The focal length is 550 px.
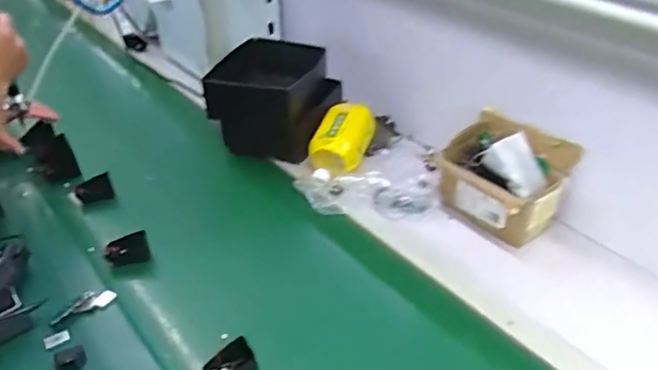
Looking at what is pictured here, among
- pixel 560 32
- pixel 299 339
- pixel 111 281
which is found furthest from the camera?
pixel 560 32

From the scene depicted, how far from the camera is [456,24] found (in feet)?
4.083

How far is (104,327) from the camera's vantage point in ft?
2.631

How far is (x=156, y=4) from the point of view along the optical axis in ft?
5.227

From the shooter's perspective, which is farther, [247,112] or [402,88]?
[402,88]

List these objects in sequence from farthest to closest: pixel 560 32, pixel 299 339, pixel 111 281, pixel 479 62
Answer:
1. pixel 479 62
2. pixel 560 32
3. pixel 299 339
4. pixel 111 281

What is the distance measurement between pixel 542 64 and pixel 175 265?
2.958ft

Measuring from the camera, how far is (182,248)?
1181mm

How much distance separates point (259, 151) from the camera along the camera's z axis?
120.6 centimetres

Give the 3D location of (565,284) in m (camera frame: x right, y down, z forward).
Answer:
(0.372, 0.157, 0.849)

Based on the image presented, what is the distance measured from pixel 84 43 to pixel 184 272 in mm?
877

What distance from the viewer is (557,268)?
34.79 inches

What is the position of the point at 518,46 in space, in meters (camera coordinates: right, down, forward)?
(0.415, -0.304, 1.200)

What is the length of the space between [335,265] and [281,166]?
0.772 ft

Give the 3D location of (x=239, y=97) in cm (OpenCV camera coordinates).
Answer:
(-17.6, -17.2, 110.5)

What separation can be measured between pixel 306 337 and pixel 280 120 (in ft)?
1.432

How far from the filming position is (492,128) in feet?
3.171

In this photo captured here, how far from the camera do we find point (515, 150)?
940mm

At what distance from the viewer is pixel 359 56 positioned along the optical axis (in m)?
1.335

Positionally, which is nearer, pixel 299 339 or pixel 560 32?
pixel 299 339

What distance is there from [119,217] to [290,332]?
15.99 inches

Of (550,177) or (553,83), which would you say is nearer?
(550,177)

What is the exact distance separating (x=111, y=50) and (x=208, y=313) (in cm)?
94.7
